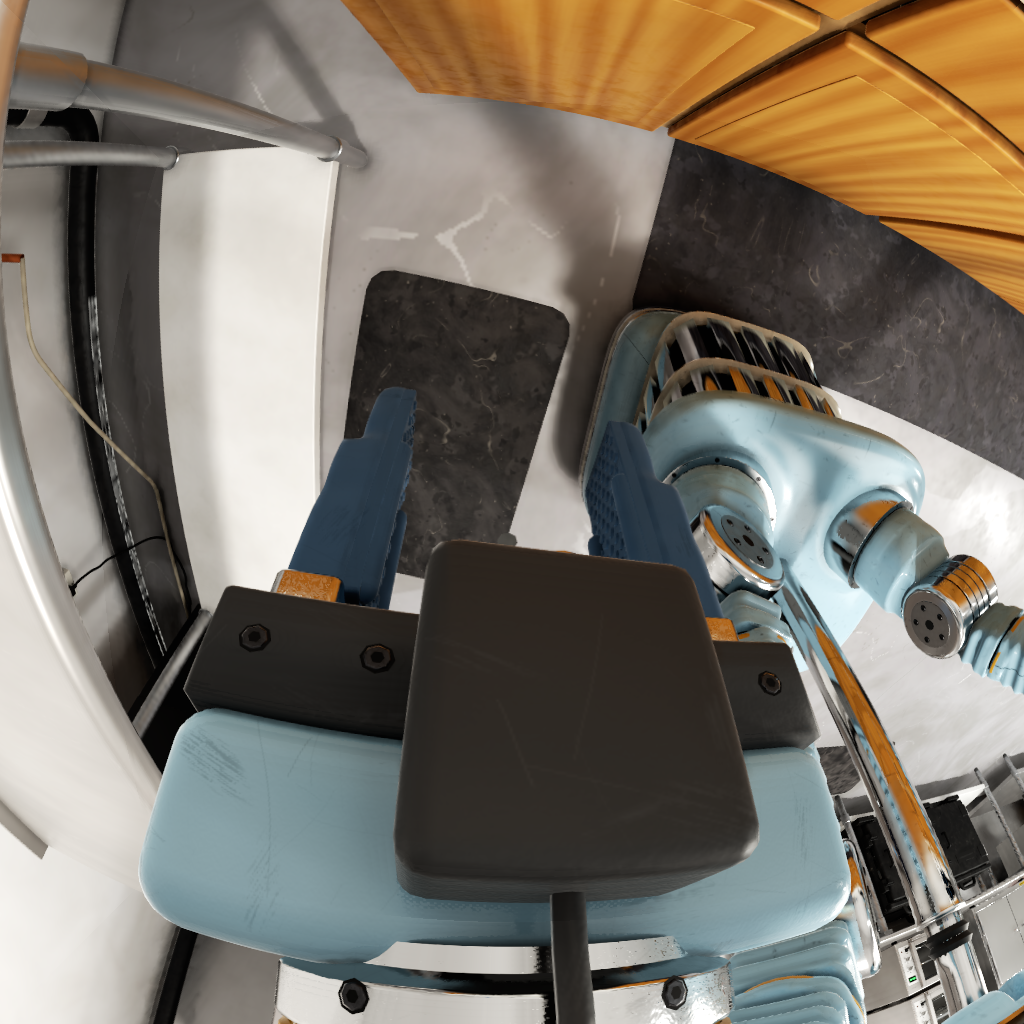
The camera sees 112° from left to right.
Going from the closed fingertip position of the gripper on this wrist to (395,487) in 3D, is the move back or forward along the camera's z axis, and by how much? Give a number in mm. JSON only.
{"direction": "back", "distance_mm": 45}

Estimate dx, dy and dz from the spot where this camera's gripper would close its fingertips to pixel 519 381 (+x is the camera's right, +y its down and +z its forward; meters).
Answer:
(0.018, -0.258, 0.937)

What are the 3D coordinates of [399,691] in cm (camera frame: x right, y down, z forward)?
(-1.5, 2.3, 6.4)

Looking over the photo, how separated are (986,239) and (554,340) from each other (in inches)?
34.18

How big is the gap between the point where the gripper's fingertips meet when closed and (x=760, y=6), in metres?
0.420

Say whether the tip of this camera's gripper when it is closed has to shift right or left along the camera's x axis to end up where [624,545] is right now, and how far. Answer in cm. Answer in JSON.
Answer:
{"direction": "right", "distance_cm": 2.8}

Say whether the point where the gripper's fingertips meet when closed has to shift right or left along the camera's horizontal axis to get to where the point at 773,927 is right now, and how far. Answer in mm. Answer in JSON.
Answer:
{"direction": "right", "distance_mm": 35}

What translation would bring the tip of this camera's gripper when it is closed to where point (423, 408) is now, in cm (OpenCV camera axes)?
(-19.4, -20.8, 97.1)

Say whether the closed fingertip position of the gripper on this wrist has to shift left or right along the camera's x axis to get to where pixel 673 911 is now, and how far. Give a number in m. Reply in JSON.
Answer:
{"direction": "right", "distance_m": 0.020}

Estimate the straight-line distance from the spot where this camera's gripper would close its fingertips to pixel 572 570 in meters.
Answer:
0.105

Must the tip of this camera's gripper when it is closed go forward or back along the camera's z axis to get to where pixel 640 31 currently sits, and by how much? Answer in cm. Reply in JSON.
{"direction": "forward", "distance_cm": 18.4}

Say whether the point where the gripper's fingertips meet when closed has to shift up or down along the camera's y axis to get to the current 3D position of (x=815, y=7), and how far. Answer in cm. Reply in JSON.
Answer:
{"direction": "up", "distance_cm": 34.2}

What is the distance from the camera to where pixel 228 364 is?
88.0 cm

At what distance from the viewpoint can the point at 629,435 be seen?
144mm

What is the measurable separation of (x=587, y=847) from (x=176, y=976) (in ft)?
8.519

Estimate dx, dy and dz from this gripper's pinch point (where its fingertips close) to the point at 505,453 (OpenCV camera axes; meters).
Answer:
(-0.013, -0.112, 1.024)

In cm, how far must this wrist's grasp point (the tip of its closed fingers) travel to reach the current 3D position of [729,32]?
46.3

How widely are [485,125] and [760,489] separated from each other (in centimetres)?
84.5

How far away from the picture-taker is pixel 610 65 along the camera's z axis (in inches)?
17.90

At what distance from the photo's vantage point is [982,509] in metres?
1.240
